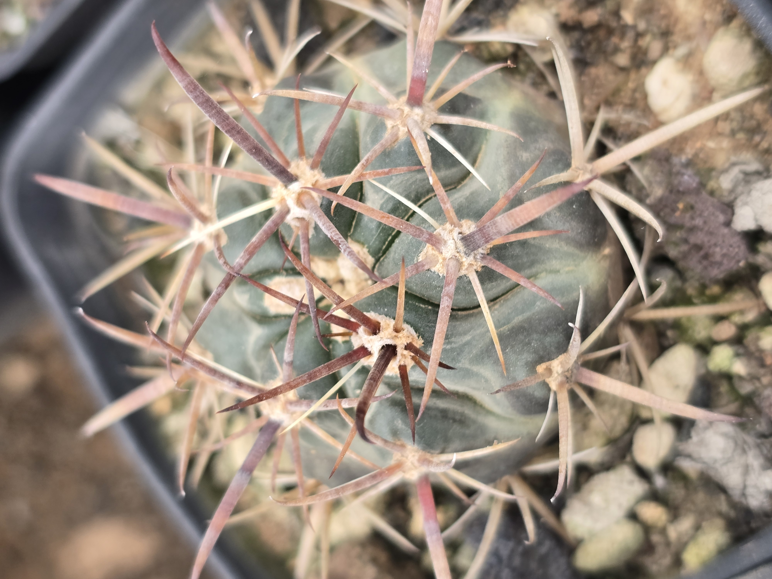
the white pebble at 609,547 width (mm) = 5
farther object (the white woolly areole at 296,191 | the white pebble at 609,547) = white pebble
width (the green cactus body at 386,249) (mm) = 46
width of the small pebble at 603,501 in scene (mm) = 7
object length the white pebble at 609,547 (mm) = 10
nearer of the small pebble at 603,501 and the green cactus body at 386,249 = green cactus body
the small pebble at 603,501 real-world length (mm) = 12
